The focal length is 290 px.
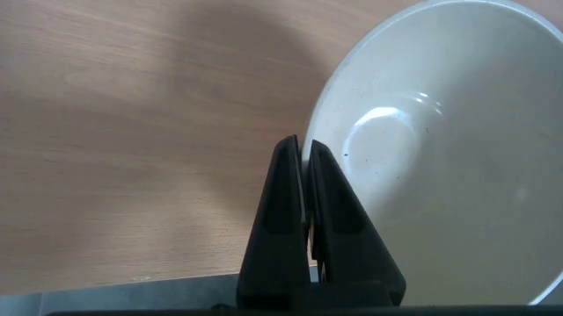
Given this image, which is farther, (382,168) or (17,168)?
(382,168)

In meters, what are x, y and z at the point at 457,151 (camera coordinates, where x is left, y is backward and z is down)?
(-0.102, -0.163, -0.005)

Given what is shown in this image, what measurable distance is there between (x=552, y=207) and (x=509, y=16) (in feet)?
0.30

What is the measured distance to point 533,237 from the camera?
13.7cm

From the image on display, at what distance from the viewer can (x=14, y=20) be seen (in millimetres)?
134

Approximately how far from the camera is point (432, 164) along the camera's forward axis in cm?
16.7

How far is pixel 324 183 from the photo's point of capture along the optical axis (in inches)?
3.58

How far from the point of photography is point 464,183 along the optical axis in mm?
161

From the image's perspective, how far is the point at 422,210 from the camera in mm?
166

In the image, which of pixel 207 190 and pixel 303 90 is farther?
pixel 303 90

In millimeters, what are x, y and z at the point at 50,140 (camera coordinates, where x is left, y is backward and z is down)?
(103, -127, -9)

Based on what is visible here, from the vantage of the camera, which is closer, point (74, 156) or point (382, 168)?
point (74, 156)

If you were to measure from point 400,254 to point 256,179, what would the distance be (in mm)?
91

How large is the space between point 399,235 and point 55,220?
0.18m

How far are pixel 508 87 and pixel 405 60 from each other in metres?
0.06

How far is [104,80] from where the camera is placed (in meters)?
0.14

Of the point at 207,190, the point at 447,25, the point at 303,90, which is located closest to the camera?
the point at 447,25

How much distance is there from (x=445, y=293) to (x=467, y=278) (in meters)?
0.01

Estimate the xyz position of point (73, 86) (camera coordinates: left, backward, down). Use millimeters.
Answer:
(100, -137, -36)

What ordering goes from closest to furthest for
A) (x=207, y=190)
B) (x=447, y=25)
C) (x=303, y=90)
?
(x=447, y=25), (x=207, y=190), (x=303, y=90)

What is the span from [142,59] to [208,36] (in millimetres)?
45

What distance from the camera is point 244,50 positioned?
191mm

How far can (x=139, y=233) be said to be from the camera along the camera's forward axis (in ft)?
0.48
